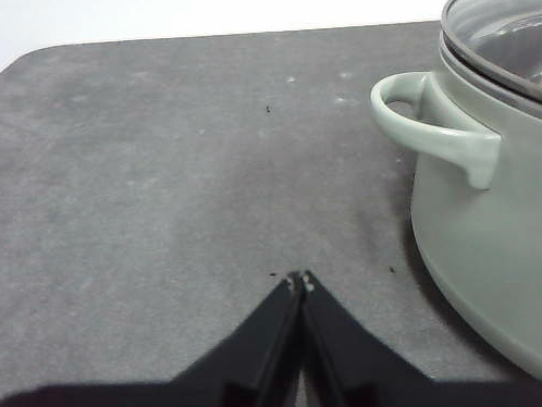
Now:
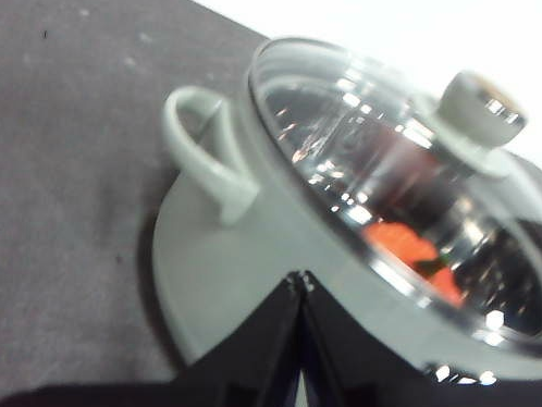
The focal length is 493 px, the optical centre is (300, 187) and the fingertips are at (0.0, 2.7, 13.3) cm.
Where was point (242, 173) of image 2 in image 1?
[476, 129]
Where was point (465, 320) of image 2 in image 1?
out of view
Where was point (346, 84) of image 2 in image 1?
out of view
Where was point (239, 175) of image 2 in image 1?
[474, 131]
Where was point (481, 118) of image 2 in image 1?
out of view
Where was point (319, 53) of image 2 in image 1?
out of view
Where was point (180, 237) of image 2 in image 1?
[438, 221]
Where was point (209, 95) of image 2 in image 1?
[411, 74]
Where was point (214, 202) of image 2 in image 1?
[458, 168]
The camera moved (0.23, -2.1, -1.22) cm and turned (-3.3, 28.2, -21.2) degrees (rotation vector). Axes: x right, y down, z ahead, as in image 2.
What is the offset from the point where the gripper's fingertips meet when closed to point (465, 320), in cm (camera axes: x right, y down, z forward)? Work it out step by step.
Match in image 1: out of view, so can't triangulate
Depth ≈ 19.8 cm
Right of the camera = (x − centre x) × depth / focal length = (465 − 300) × 19.8 / 493 = 6.6 cm
Down from the camera = (y − centre y) × depth / focal length = (320 − 187) × 19.8 / 493 = 5.3 cm
From the fingertips = (right, down, depth) − fingertips = (6.6, 5.3, 19.8) − (0.0, 2.7, 13.3) = (6.6, 2.6, 6.5) cm
If I closed now, would that point be between the fingertips? no
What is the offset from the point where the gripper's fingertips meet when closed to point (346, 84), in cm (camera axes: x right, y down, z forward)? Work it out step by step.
Match in image 1: out of view, so can't triangulate
Depth ≈ 36.0 cm
Right of the camera = (x − centre x) × depth / focal length = (346 − 300) × 36.0 / 493 = 3.4 cm
Down from the camera = (y − centre y) × depth / focal length = (84 − 187) × 36.0 / 493 = -7.5 cm
From the fingertips = (right, down, depth) − fingertips = (3.4, -7.5, 36.0) − (0.0, 2.7, 13.3) = (3.4, -10.2, 22.7) cm
If I closed now, would that point be between the fingertips? no
